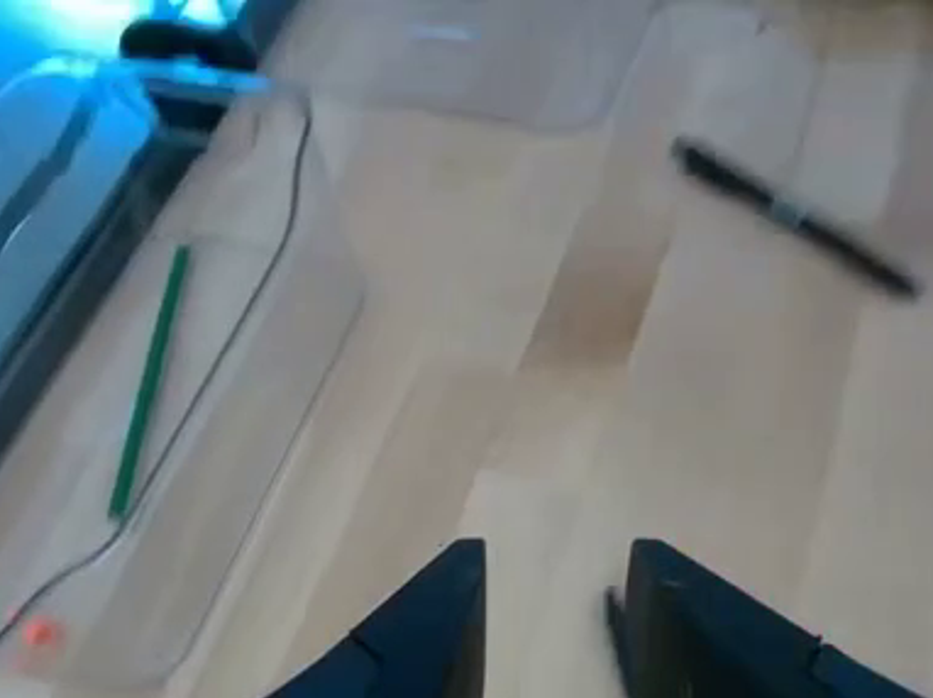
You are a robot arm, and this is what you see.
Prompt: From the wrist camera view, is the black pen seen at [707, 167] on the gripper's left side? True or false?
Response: False

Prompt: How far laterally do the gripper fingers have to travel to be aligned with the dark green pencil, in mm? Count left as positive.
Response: 186

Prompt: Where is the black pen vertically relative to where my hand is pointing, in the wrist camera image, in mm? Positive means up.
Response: 53

